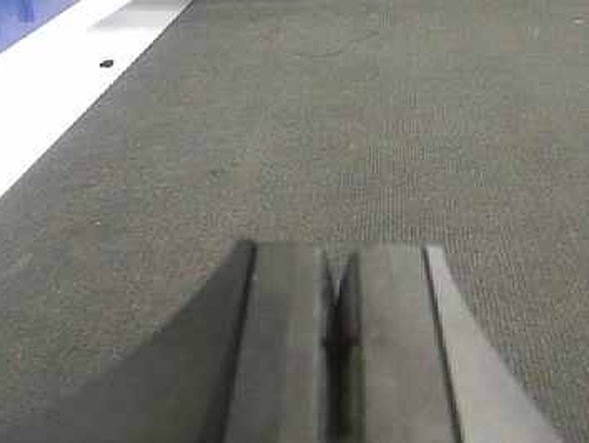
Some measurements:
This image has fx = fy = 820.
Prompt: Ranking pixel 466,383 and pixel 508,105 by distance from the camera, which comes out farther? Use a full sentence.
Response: Of pixel 466,383 and pixel 508,105, the one with the larger depth is pixel 508,105.

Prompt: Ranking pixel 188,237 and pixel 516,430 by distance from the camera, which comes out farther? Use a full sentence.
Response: Of pixel 188,237 and pixel 516,430, the one with the larger depth is pixel 188,237.

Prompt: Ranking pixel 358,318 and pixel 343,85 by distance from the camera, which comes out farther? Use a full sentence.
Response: Of pixel 358,318 and pixel 343,85, the one with the larger depth is pixel 343,85.

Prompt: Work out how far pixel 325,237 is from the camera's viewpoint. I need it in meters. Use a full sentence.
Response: From where the picture was taken, pixel 325,237 is about 0.435 m away.

